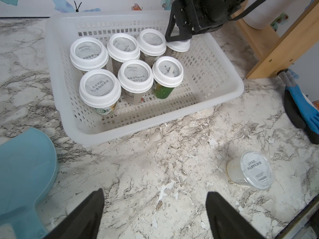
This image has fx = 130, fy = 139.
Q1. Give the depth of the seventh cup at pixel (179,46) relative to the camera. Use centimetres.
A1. 32.3 cm

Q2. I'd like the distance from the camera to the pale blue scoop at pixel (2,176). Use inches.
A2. 8.4 in

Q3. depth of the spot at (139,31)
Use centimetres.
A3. 34.2 cm

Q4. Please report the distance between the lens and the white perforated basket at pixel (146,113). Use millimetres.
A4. 330 mm

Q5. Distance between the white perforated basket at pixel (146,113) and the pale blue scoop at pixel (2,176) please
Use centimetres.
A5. 27.8 cm

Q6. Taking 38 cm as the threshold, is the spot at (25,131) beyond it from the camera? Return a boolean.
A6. false

